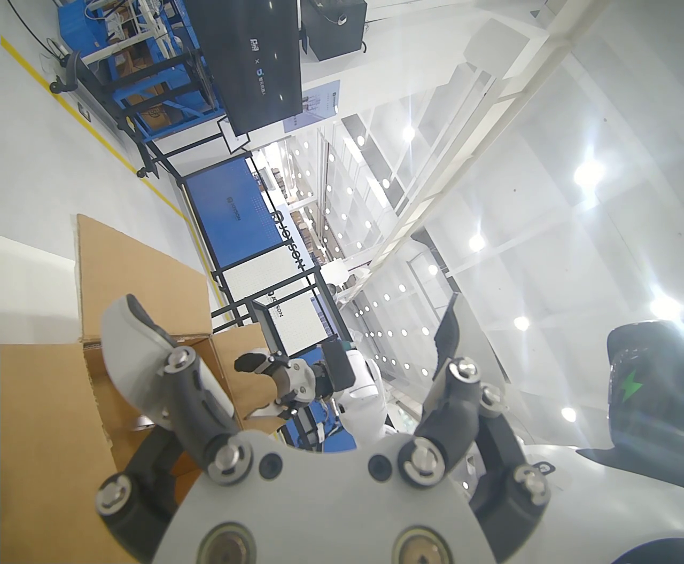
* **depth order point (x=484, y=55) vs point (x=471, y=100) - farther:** point (x=471, y=100)
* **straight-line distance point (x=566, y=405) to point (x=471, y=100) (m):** 5.50
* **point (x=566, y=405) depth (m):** 4.26
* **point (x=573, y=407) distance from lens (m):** 4.17
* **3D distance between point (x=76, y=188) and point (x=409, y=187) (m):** 5.25
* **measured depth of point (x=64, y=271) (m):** 0.40
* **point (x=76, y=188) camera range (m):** 1.35
